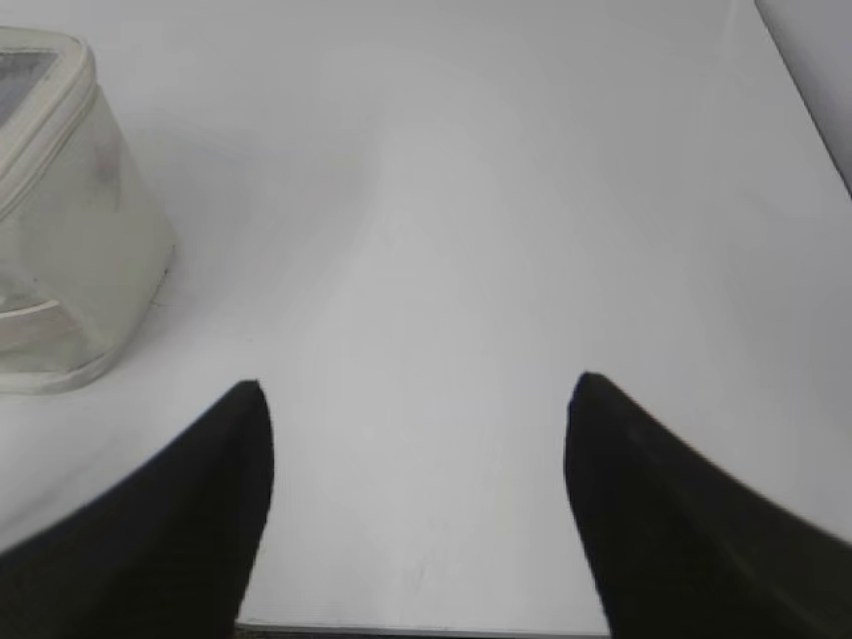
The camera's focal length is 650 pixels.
Find the left/right offset of the bag at (67, 226) relative to the tips of the gripper. A rough figure will do.
Left: 17 centimetres

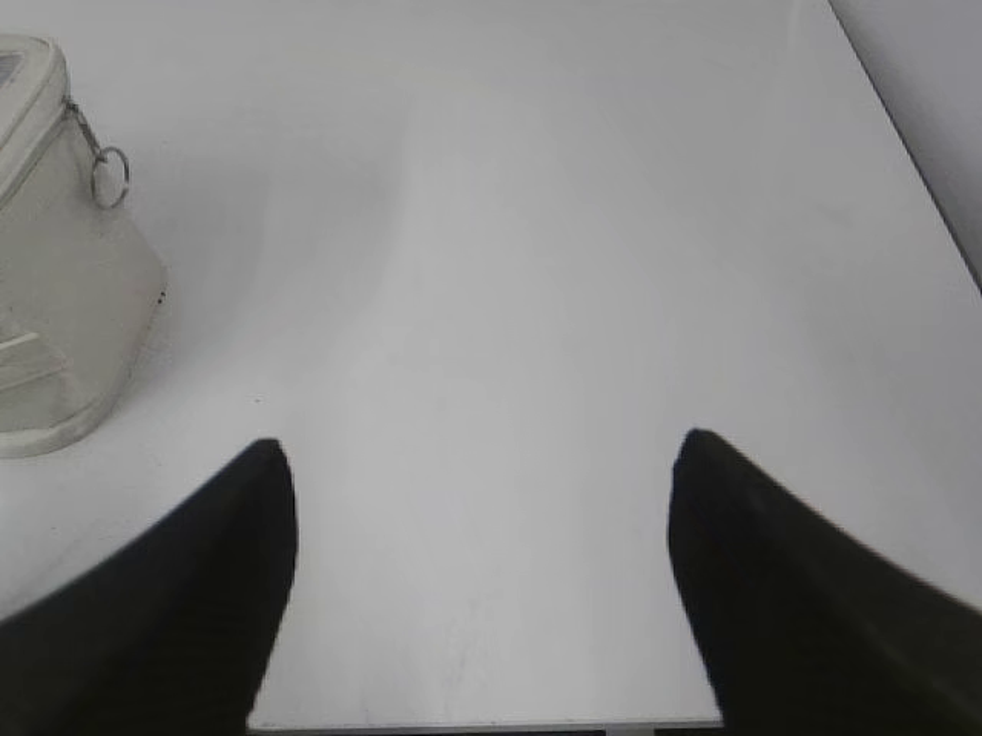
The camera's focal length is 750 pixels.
Find the left/right offset of the bag at (54, 307) relative to the tips of the gripper. A rough figure will do.
Left: 18 centimetres

